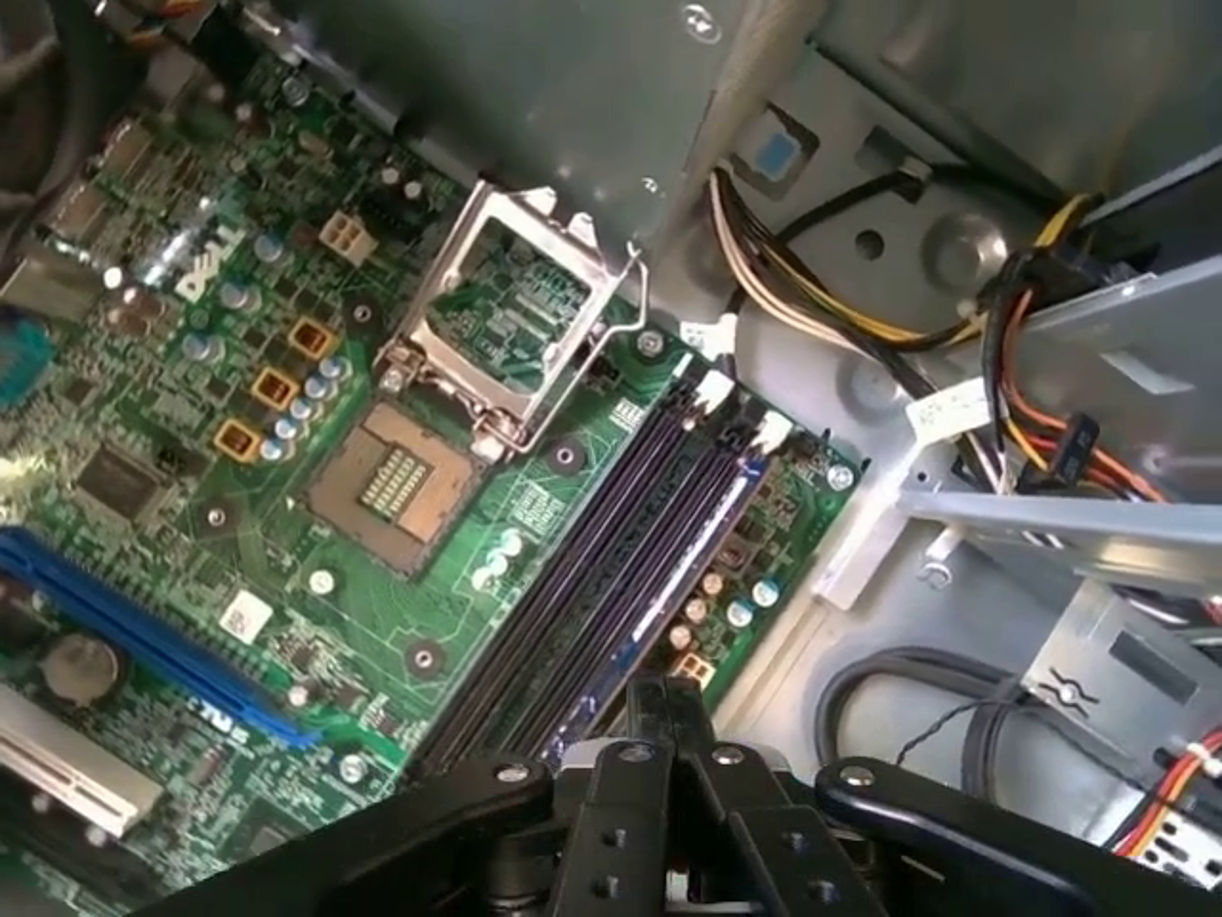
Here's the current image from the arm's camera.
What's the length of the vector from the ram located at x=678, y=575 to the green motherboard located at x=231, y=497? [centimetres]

That's roughly 13.5 centimetres.

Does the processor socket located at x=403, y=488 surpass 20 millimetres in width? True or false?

True.

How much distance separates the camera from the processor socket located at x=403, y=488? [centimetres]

About 22.6 centimetres from the camera.

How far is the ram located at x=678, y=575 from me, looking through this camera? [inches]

Looks like 8.5 inches.

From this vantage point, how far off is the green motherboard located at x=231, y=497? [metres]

It's about 0.224 metres away.

